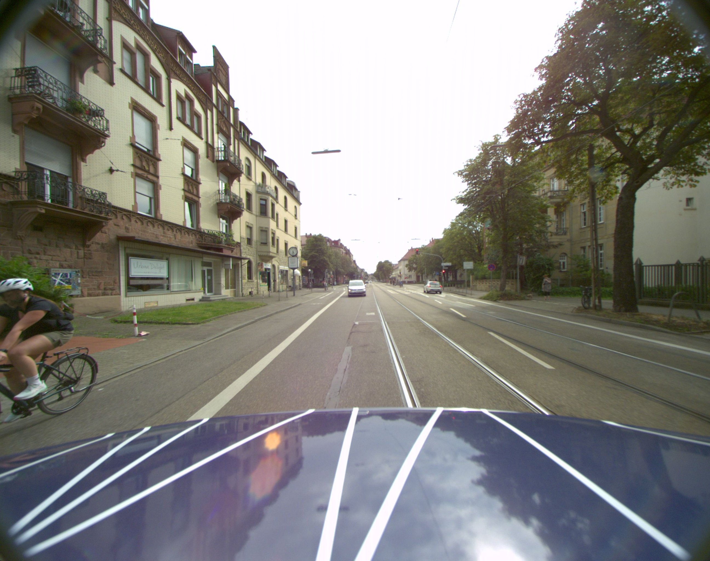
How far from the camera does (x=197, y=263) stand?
17.7 metres

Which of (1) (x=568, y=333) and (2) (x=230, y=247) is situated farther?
(2) (x=230, y=247)

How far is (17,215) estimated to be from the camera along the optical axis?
846cm

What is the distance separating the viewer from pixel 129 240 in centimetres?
1183

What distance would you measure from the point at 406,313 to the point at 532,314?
6273mm

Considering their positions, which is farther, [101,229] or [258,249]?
[258,249]

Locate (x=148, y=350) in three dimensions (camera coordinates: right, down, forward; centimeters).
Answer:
(-530, 170, 634)

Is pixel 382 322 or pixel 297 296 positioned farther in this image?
pixel 297 296

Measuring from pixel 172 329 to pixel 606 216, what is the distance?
30.7 m

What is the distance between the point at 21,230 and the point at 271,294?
1946 centimetres

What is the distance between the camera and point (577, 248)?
23.8 meters

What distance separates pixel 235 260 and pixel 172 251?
724 centimetres

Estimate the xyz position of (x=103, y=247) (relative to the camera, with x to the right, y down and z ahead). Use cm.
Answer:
(-1149, -162, 1133)

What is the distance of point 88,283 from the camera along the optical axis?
35.2ft

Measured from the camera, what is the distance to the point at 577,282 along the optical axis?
2181 cm

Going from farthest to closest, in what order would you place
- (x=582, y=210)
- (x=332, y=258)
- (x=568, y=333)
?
(x=332, y=258)
(x=582, y=210)
(x=568, y=333)

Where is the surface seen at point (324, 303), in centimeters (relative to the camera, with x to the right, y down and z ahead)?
(-246, 157, 1930)

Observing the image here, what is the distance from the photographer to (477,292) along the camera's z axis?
2940 centimetres

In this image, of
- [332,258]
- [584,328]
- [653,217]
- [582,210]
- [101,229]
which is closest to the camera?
[584,328]

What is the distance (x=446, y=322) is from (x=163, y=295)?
15570 mm

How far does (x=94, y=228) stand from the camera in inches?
413

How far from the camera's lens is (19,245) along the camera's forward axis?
863 cm

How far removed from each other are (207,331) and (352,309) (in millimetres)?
7485
